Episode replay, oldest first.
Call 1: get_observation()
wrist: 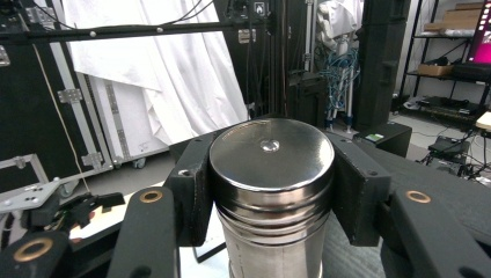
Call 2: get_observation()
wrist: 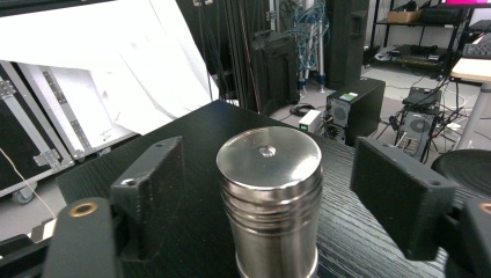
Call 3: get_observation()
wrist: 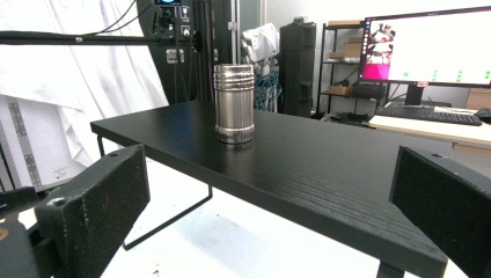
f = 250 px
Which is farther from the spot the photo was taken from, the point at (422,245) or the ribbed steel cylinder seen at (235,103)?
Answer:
ribbed steel cylinder seen at (235,103)
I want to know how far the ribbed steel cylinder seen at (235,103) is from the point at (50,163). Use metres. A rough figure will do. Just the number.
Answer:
1.9
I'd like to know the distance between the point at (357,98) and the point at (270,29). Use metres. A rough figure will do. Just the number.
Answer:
1.4
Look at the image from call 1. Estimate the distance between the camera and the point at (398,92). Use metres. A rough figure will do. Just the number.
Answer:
2.9
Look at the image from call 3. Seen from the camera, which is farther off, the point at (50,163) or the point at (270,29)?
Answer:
point at (270,29)
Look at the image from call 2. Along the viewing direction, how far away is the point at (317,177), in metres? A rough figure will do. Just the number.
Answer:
0.1
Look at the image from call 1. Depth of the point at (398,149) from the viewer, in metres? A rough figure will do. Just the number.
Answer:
1.7
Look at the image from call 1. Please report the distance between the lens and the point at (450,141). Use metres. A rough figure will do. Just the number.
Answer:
1.4
